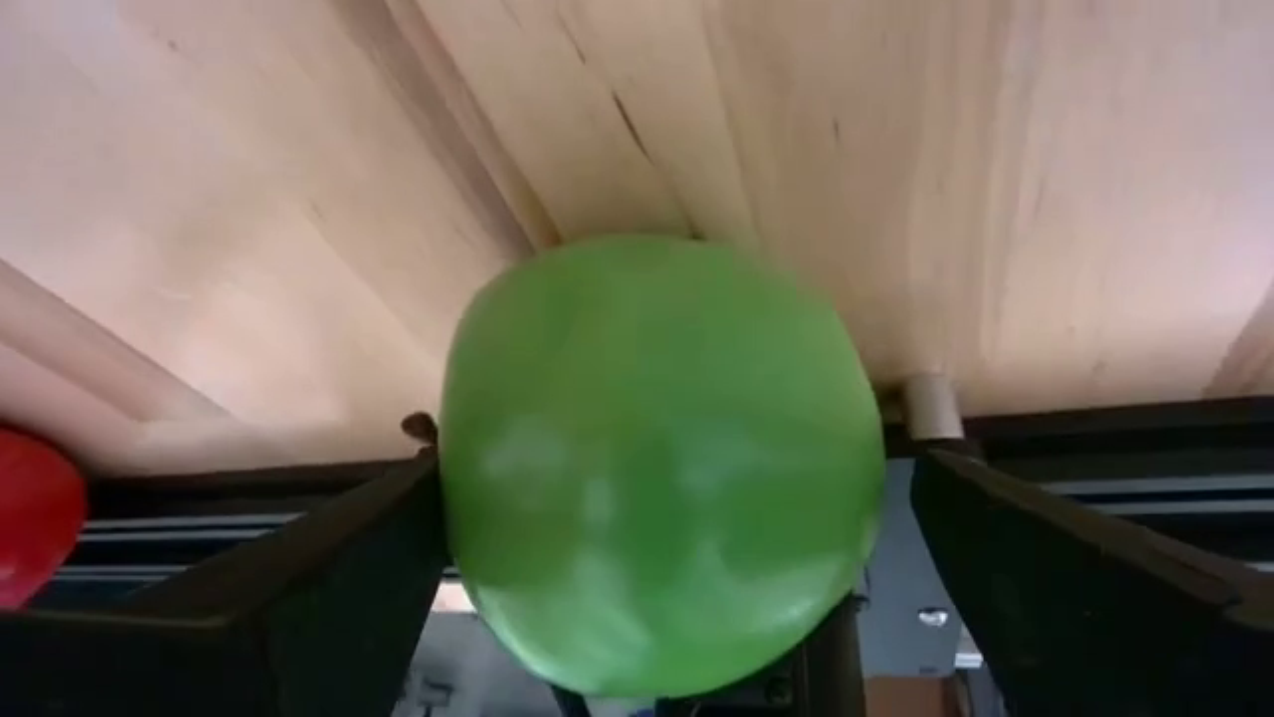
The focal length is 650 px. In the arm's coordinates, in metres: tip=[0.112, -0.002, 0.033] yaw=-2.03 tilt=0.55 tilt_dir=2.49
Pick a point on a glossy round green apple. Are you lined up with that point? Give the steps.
Glossy round green apple: at (659, 463)
Going straight down, the gripper lands at: (694, 471)
Gap right in the picture ≈ -0.005 m
Gap up in the picture ≈ 0.020 m
Picture right, in the arm's axes = (cos(yaw), sin(yaw)) = (cos(-2.03), sin(-2.03)) = (-0.443, -0.896)
Picture up, in the arm's axes = (-sin(yaw), cos(yaw)) = (0.896, -0.443)
Move = gap right × picture right + gap up × picture up = -0.005 × (-0.443, -0.896) + 0.020 × (0.896, -0.443) = (0.020, -0.004) m
Goal = tip + move = (0.112, -0.002) + (0.020, -0.004) = (0.132, -0.006) m
Distance to move = √(0.020² + (-0.004)²) = 0.02040 m
Lined up (within 0.02 m)? 0.02040 ≥ 0.02, so no
